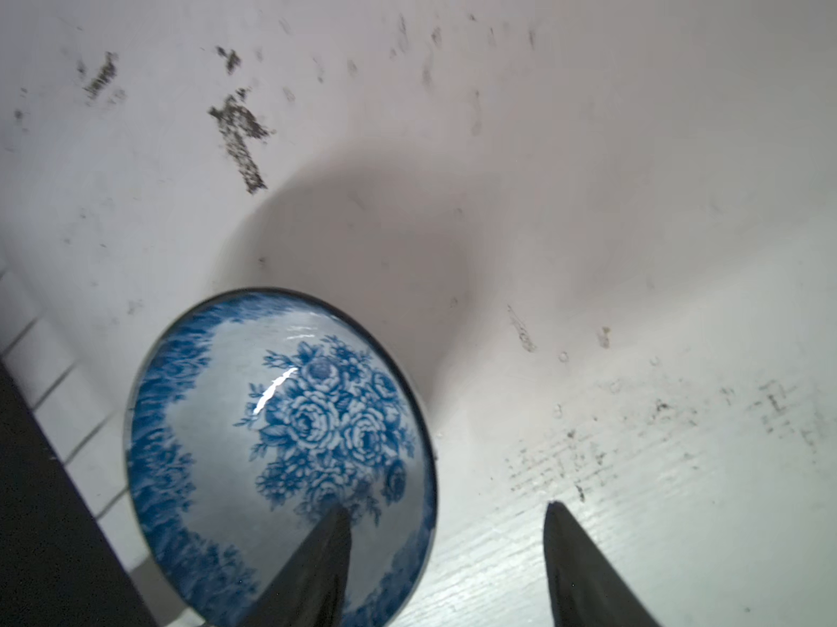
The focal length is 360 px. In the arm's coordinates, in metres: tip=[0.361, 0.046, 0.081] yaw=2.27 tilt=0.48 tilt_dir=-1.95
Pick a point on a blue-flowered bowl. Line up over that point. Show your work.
Blue-flowered bowl: pixel (276, 421)
Where the gripper would land: (480, 429)
Offset right in the picture ≈ -0.089 m
Offset up in the picture ≈ 0.003 m
Picture right, in the arm's axes = (cos(yaw), sin(yaw)) = (cos(2.27), sin(2.27)) = (-0.644, 0.765)
Picture up, in the arm's axes = (-sin(yaw), cos(yaw)) = (-0.765, -0.644)
Move = offset right × picture right + offset up × picture up = -0.089 × (-0.644, 0.765) + 0.003 × (-0.765, -0.644) = (0.055, -0.070) m
New position = tip + move = (0.361, 0.046) + (0.055, -0.070) = (0.416, -0.024) m
Length of the move = √(0.055² + (-0.070)²) = 0.089 m
Lined up already (within 0.02 m)? 0.089 ≥ 0.02, so no
